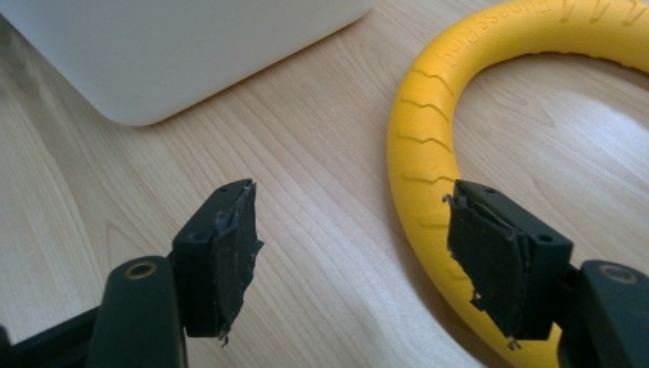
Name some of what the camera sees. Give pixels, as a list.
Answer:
- ring (427, 144)

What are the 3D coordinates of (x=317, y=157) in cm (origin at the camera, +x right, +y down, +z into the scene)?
(-0.4, -1.8, 23.3)

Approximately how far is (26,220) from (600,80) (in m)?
0.430

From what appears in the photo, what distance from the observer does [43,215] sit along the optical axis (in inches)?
8.56

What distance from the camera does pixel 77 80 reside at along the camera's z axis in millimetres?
196

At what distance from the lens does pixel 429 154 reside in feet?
0.608

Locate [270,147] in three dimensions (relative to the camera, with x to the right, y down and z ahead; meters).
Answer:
(-0.038, -0.025, 0.238)

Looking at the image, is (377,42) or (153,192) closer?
(153,192)

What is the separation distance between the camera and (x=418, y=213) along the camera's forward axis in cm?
17.5

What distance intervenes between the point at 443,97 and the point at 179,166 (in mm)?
181

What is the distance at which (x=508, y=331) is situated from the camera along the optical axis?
2.91 inches

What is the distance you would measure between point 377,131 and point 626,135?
0.179m

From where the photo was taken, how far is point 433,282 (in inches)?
6.89

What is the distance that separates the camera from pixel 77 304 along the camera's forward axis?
191 mm

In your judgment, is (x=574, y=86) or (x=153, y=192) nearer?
(x=153, y=192)

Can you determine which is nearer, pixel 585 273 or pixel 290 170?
pixel 585 273

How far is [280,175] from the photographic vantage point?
22.7 cm
